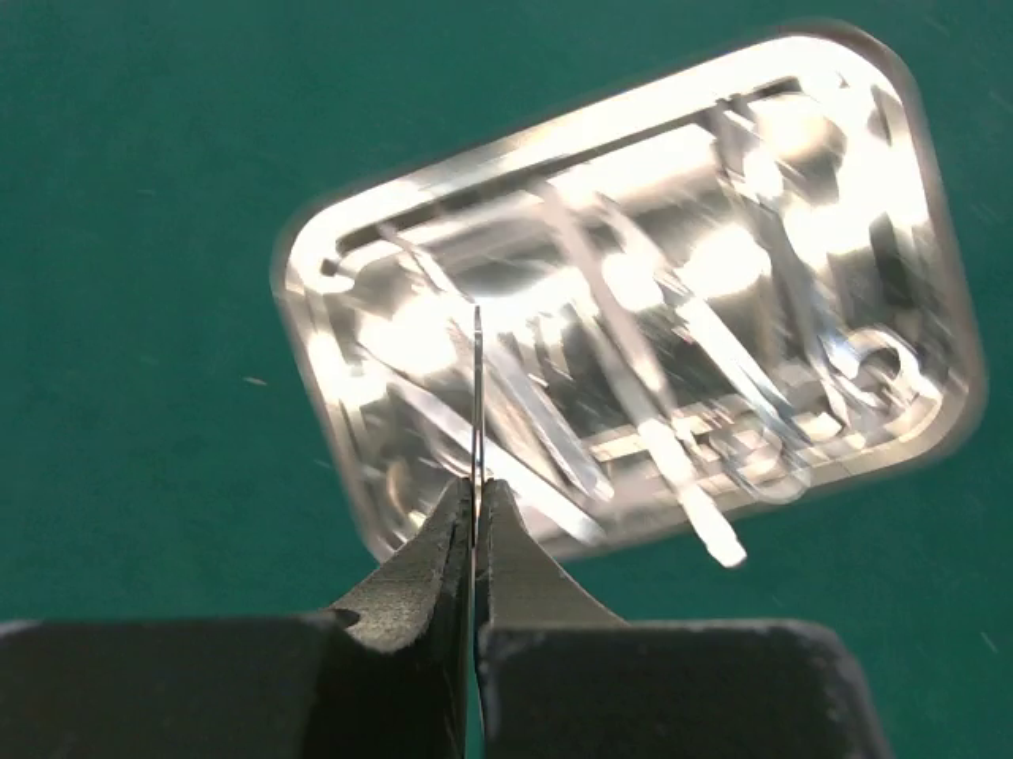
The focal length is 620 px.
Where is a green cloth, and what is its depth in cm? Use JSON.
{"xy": [170, 130], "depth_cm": 25.8}
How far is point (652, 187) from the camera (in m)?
0.24
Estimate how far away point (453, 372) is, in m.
0.25
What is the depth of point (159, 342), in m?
0.27
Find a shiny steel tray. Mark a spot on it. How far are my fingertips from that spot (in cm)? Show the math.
Where the fingertips would meet: at (482, 486), depth ≈ 14.8 cm
Shiny steel tray: at (708, 264), depth ≈ 23.9 cm
Ahead = object depth - fingertip depth = 23.9 - 14.8 = 9.1 cm
Right of the fingertips ≈ 8.2 cm
Down from the fingertips ≈ -7.1 cm
Total distance = sqrt(ahead^2 + right^2 + down^2) = sqrt(9.1^2 + 8.2^2 + (-7.1)^2) = 14.2 cm
